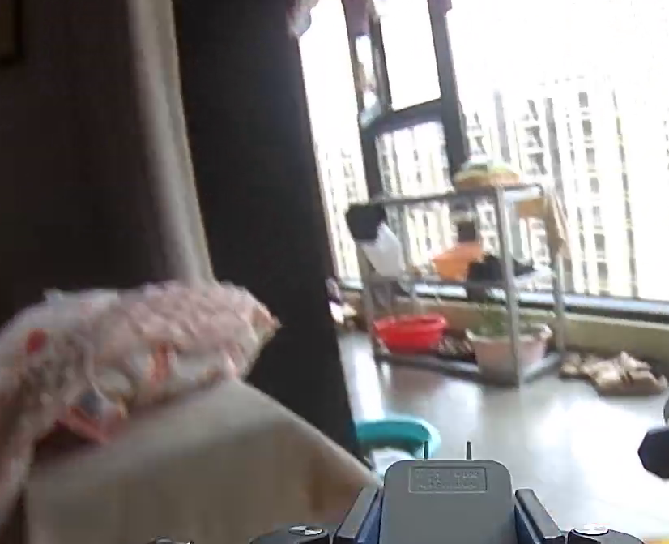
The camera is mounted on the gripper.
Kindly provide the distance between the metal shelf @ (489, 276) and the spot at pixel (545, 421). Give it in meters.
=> 0.6 metres.
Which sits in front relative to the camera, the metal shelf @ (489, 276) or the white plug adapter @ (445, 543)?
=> The white plug adapter.
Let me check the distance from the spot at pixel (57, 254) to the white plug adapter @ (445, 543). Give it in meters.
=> 1.1 metres.
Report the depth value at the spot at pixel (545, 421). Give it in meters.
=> 1.9 metres.
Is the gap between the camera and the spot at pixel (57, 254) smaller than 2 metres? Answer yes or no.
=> Yes.
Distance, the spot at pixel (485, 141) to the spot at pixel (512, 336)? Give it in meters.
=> 1.0 metres.
